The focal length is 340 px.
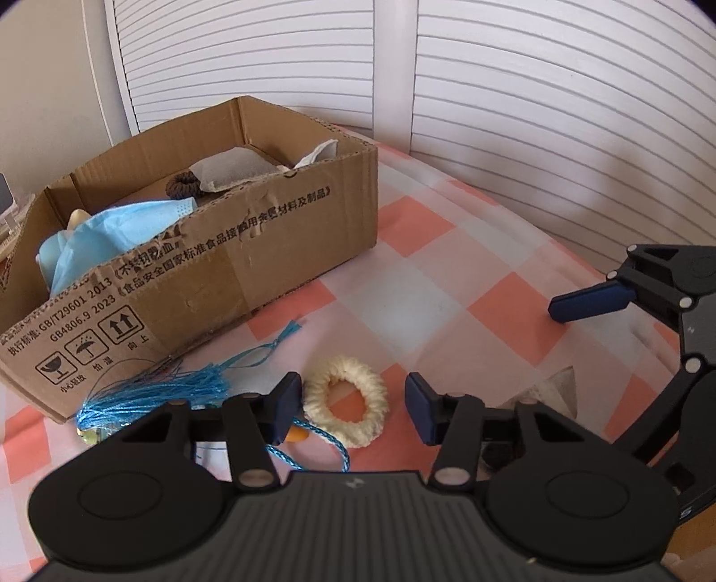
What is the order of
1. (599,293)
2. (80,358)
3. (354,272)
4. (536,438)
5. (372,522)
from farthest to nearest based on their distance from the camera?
(354,272) → (599,293) → (80,358) → (536,438) → (372,522)

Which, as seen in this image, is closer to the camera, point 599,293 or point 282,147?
point 599,293

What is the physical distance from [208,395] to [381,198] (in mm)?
208

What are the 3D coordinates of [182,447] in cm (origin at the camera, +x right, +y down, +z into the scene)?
(-4.1, 3.5, 6.6)

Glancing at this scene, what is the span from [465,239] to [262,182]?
15.5 cm

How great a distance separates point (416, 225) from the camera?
0.25m

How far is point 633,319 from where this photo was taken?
180mm

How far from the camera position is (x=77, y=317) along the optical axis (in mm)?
115

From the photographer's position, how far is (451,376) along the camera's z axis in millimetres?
167

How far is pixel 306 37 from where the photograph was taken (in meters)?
0.35

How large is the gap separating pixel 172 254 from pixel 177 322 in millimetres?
42

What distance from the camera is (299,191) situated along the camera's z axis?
0.517 feet

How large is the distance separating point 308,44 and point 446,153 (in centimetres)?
24.9

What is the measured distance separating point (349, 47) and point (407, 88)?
0.373 feet

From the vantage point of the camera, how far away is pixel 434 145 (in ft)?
1.18

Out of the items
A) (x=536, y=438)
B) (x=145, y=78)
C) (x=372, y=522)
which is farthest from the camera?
(x=145, y=78)

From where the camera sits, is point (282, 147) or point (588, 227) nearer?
point (282, 147)

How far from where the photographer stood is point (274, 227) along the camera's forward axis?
16.2cm

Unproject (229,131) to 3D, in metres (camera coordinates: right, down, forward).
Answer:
(-0.142, -0.192, 0.328)

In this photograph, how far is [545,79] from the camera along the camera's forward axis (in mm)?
238

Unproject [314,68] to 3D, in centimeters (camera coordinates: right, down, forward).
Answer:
(-5.5, -32.4, 38.6)

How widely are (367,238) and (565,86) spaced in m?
0.27

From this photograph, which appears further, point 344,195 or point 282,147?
point 282,147
